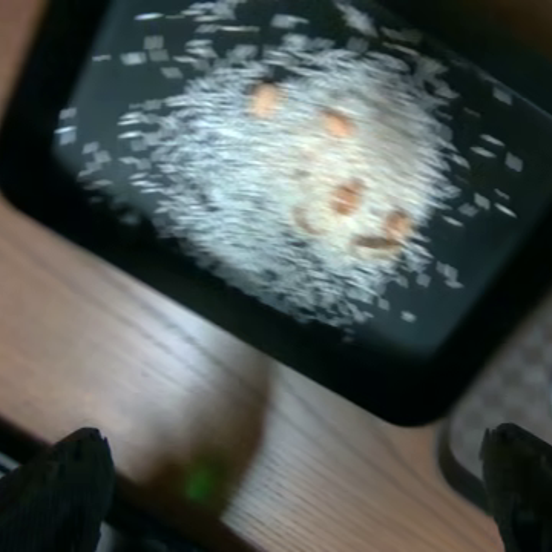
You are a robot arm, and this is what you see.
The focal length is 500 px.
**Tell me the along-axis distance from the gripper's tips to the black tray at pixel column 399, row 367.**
173 mm.

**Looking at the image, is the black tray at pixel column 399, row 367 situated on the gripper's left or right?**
Right.

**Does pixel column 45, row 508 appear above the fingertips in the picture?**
No.

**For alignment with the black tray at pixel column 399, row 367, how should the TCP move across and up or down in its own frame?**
65 mm right, 107 mm down.

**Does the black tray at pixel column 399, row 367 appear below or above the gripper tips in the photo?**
Above.

